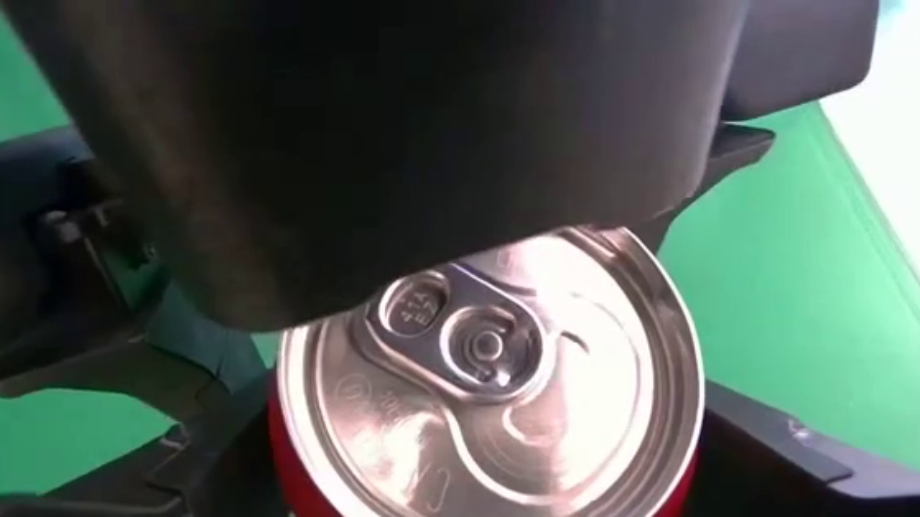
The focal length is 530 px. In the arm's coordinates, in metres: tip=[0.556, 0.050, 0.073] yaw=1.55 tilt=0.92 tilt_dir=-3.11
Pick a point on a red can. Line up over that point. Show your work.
Red can: at (484, 432)
Spot straight below the gripper: (480, 386)
Offset right in the picture ≈ -0.001 m
Offset up in the picture ≈ -0.018 m
Picture right, in the arm's axes = (cos(yaw), sin(yaw)) = (cos(1.55), sin(1.55)) = (0.021, 1.000)
Picture up, in the arm's axes = (-sin(yaw), cos(yaw)) = (-1.000, 0.021)
Move = offset right × picture right + offset up × picture up = -0.001 × (0.021, 1.000) + (-0.018) × (-1.000, 0.021) = (0.018, -0.001) m
Goal = tip + move = (0.556, 0.050) + (0.018, -0.001) = (0.574, 0.049) m
Distance to move = √(0.018² + (-0.001)²) = 0.018 m
Lined up before moving (within 0.02 m)? 0.018 < 0.02, so yes
